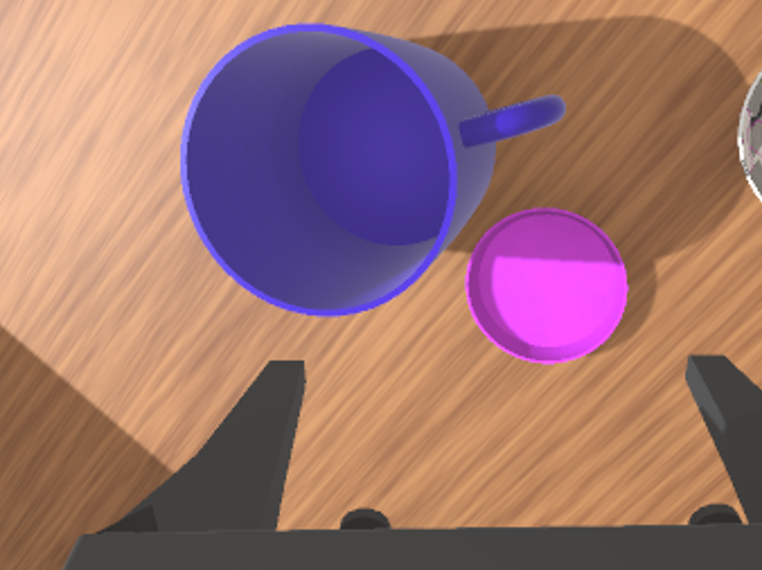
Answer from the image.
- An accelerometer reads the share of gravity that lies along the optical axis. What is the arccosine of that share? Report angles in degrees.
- Approx. 22 degrees.
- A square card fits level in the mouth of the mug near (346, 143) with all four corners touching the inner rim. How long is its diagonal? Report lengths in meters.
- Approx. 0.092 m.
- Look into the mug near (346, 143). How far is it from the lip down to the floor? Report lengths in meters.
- Approx. 0.095 m.
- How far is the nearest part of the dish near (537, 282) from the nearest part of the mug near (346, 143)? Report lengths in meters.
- Approx. 0.010 m.
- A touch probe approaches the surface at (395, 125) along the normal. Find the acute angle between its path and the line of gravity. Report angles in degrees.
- Approx. 0 degrees.
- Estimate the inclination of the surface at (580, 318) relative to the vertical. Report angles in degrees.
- Approx. 90 degrees.
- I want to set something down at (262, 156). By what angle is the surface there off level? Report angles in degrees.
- Approx. 88 degrees.
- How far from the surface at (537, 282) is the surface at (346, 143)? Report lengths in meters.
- Approx. 0.106 m.
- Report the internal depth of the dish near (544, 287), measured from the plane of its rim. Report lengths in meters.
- Approx. 0.010 m.
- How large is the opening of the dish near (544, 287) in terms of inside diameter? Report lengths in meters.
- Approx. 0.068 m.
